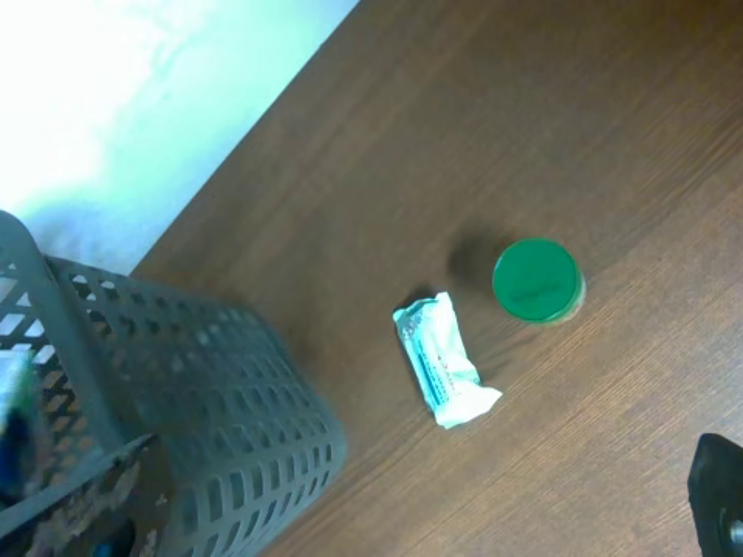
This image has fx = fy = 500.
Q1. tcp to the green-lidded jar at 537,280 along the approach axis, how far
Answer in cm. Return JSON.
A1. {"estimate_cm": 28.3}

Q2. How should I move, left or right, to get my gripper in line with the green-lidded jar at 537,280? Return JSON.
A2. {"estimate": "right"}

